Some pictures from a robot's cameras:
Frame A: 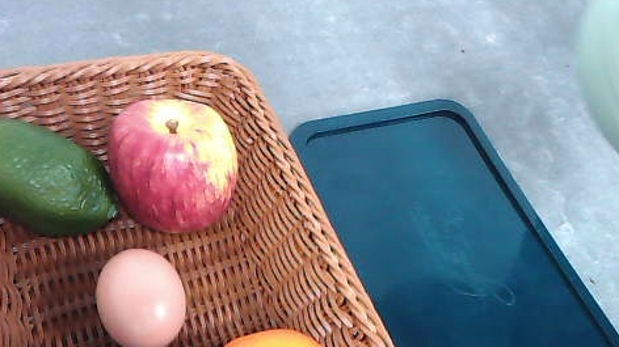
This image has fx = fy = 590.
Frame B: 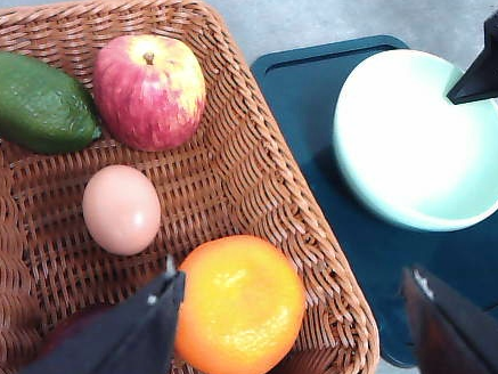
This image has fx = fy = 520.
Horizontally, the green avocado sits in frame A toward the left.
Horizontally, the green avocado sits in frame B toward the left.
